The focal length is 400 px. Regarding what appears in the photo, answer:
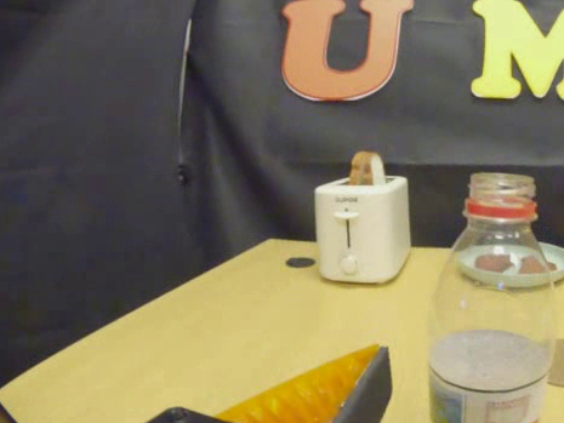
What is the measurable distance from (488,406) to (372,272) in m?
0.430

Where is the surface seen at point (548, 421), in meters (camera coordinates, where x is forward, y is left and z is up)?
(0.203, -0.166, -0.183)

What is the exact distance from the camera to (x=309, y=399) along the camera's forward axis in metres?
0.113

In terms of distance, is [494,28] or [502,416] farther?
[494,28]

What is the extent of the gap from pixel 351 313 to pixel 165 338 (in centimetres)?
24.2

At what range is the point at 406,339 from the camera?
1.246 feet

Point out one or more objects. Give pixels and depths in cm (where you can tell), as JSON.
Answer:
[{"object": "clear plastic bottle", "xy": [490, 342]}, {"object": "white toaster", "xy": [360, 229], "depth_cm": 55.6}, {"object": "wooden table", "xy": [183, 342], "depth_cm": 44.3}]

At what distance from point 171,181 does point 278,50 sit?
43.5 centimetres

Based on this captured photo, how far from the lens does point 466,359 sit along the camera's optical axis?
5.44 inches

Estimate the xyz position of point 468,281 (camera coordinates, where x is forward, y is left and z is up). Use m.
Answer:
(0.143, -0.072, -0.033)

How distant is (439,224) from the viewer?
2.530 feet

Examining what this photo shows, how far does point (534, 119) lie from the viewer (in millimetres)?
676

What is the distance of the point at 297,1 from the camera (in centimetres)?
86.1

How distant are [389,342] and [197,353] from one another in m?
0.215

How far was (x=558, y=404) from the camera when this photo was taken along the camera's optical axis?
0.218 metres

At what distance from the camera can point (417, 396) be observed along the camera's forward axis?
280 millimetres

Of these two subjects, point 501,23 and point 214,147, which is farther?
point 214,147

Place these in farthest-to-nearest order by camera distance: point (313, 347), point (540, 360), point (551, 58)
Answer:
point (551, 58) → point (313, 347) → point (540, 360)
